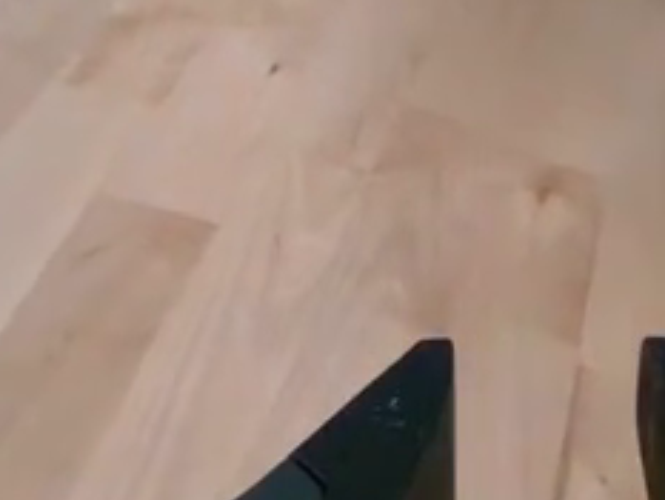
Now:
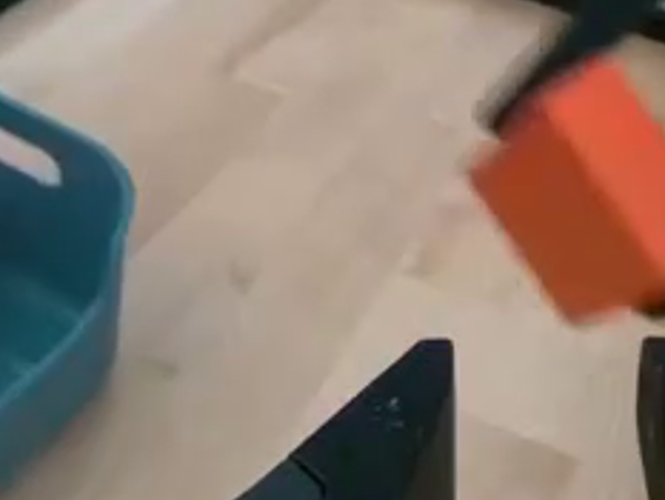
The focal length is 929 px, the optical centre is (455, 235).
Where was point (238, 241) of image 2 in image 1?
out of view
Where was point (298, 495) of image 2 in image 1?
on the gripper
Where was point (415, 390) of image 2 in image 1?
on the gripper
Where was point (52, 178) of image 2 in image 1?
out of view
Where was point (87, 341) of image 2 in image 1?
out of view
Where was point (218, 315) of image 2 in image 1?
out of view
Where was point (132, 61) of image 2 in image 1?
out of view
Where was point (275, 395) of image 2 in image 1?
out of view
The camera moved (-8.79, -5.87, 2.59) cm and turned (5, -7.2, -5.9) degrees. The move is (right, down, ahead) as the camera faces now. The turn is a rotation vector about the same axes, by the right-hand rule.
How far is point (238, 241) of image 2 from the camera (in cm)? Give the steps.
Match in image 1: out of view, so can't triangulate
Estimated depth ≈ 38.1 cm
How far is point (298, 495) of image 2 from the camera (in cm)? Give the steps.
Match in image 1: it moves with the camera, so can't triangulate
Estimated depth ≈ 6.8 cm
